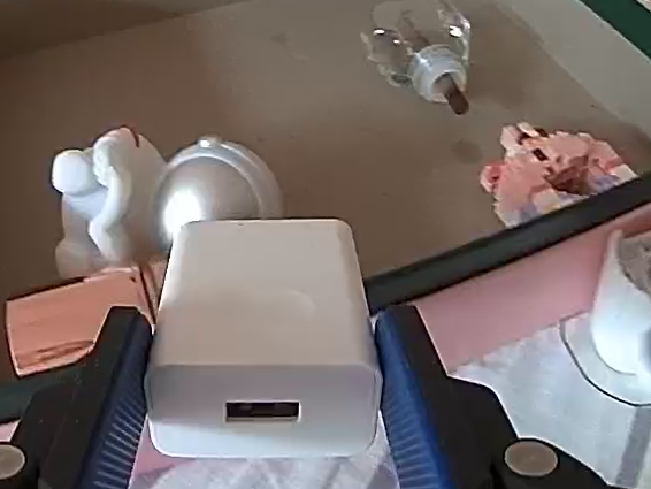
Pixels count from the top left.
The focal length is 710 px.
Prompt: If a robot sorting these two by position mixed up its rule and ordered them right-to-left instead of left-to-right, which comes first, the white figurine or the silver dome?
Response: The silver dome

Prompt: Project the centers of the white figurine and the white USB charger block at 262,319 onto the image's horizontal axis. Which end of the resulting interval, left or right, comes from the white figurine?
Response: Left

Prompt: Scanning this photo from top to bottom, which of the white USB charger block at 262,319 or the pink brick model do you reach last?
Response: The white USB charger block

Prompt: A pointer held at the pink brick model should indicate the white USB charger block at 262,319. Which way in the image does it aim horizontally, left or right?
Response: Left

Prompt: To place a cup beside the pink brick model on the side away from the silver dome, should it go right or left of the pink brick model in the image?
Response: Right

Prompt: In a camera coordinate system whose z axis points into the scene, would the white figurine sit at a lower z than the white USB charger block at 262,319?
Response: No

